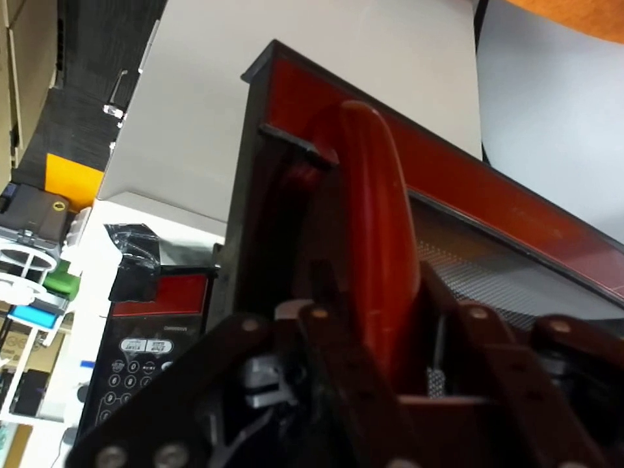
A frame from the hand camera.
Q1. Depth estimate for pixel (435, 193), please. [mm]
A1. 256 mm

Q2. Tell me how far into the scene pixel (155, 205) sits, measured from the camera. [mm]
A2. 433 mm

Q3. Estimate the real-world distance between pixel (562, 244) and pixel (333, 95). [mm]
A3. 210 mm

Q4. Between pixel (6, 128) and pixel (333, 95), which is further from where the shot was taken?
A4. pixel (6, 128)

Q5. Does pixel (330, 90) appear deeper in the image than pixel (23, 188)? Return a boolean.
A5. false

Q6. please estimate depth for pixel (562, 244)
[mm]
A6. 340 mm

